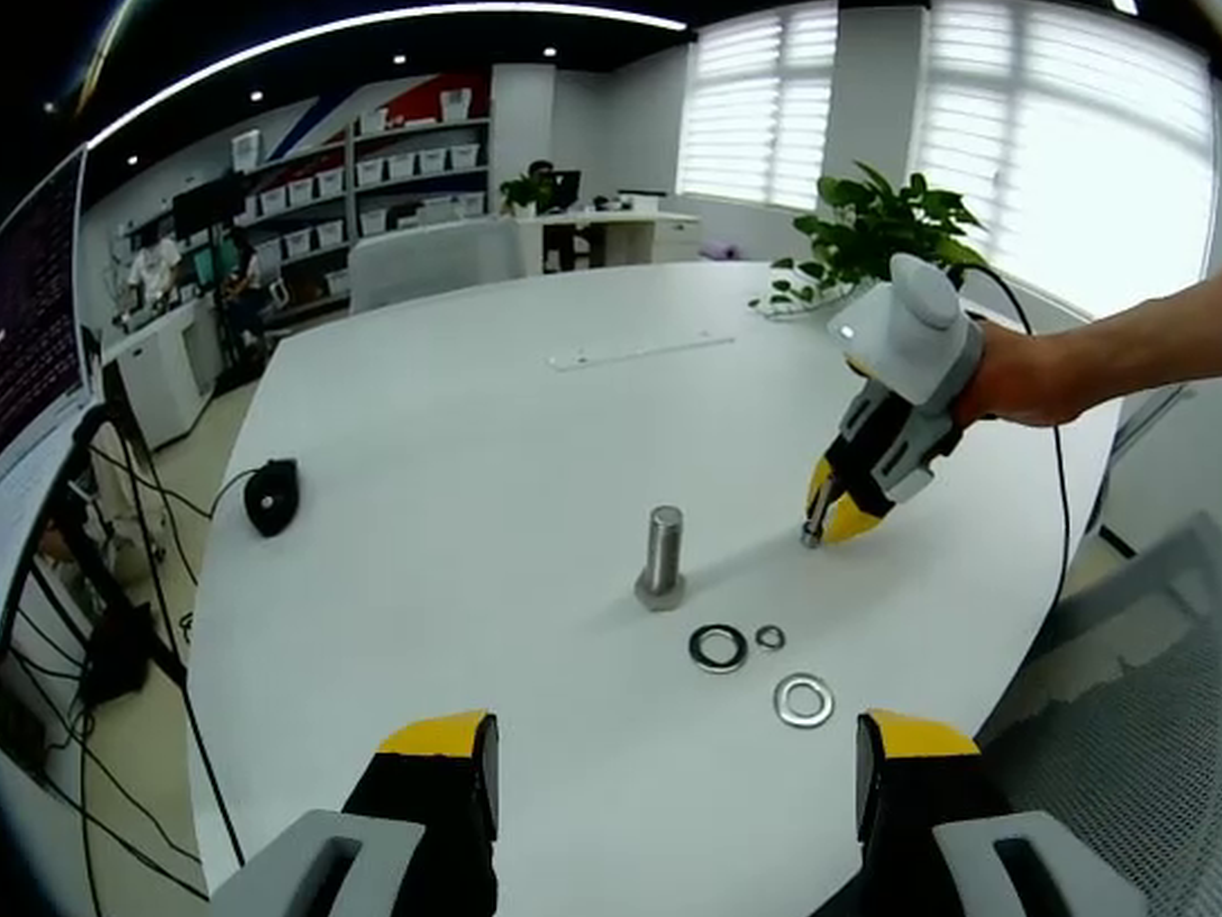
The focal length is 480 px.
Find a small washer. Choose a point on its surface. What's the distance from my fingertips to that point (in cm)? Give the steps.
Where the fingertips would meet: at (675, 736), depth ≈ 11.6 cm
Small washer: at (733, 634), depth ≈ 28.7 cm
Ahead = object depth - fingertip depth = 28.7 - 11.6 = 17.1 cm
Right of the fingertips ≈ 4.1 cm
Down from the fingertips ≈ 1.7 cm
Distance = √(ahead² + right² + down²) = √(17.1² + 4.1² + 1.7²) = 17.7 cm
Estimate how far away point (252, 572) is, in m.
0.28
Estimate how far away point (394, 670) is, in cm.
24.5
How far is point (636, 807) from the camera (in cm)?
20.1
